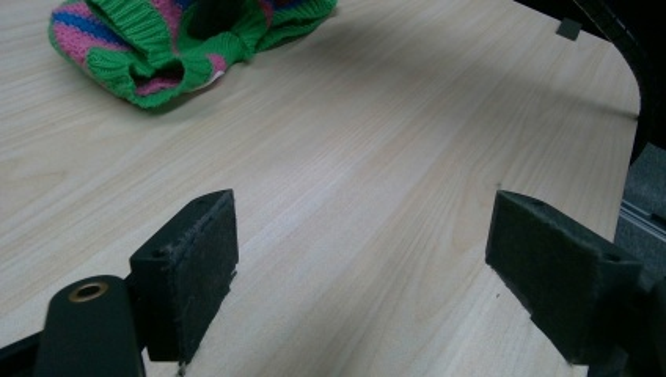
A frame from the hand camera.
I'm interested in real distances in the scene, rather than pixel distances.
### Measure point <349, 313> to point <140, 300>, straight line.
Approx. 9.6 cm

### please estimate depth for point <508, 241>
Approx. 8.6 cm

### how much behind point <140, 300> is point <559, 104>
Approx. 20.6 cm

### Measure how far point <35, 215> and point <44, 38> are from each other.
Approx. 14.3 cm

### Camera distance of point <368, 285>?
Approx. 15.2 cm

